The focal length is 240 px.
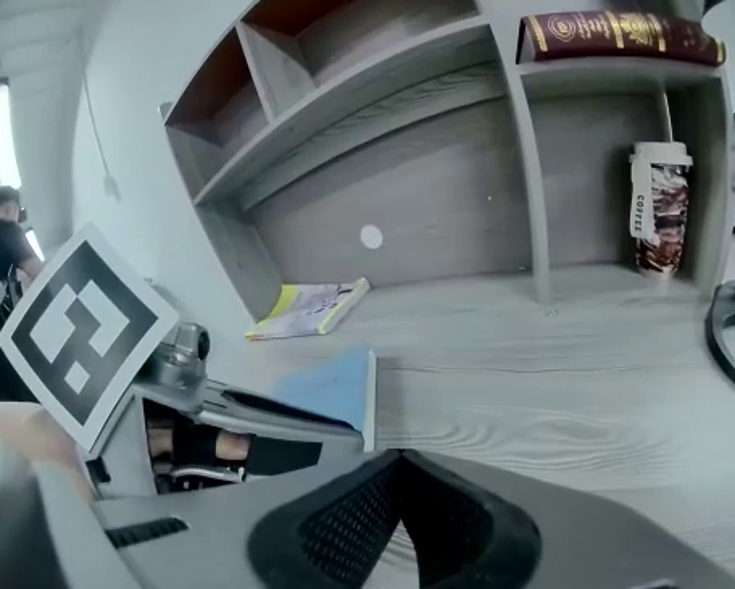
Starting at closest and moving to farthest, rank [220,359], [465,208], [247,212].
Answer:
[465,208] → [220,359] → [247,212]

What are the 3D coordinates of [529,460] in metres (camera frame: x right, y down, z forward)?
(0.107, 0.110, 0.117)

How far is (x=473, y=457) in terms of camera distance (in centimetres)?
13.9

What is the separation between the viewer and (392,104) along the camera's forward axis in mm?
341

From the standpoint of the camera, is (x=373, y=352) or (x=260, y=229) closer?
(x=373, y=352)

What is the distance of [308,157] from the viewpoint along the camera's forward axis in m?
0.449

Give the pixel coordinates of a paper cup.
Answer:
(661, 215)

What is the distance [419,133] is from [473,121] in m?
0.085

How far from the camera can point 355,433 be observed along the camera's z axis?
0.139 m

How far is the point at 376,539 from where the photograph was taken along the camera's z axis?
6.6 cm

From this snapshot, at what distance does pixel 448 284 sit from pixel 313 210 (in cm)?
32.8

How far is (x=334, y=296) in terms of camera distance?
21.68 inches

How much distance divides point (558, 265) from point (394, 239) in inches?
12.05

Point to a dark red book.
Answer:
[621,31]

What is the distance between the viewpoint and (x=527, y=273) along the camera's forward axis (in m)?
0.354

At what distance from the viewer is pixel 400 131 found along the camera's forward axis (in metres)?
0.374

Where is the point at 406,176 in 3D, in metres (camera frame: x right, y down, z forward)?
(0.064, -0.207, 0.409)

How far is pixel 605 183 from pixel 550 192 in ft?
0.294

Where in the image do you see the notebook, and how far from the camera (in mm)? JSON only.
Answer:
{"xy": [326, 383], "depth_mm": 294}

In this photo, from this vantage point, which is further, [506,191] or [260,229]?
[260,229]
